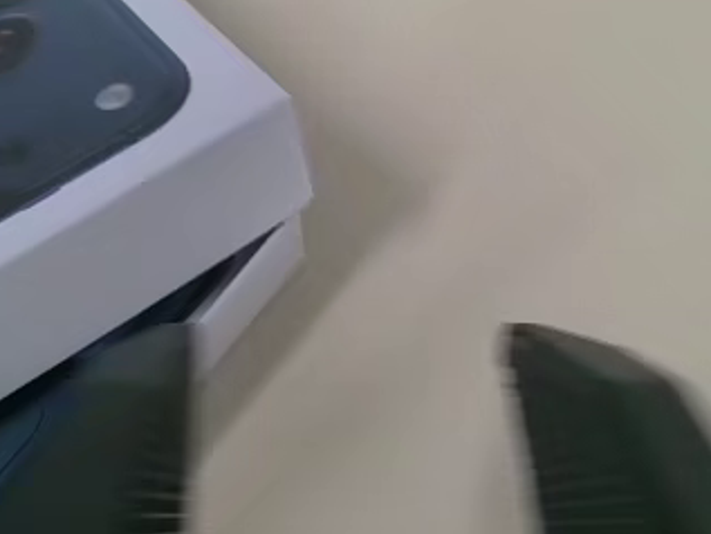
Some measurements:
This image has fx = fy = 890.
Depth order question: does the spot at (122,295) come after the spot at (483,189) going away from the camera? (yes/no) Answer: no
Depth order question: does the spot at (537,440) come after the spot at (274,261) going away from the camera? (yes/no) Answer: no
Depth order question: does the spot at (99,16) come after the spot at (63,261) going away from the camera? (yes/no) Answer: yes
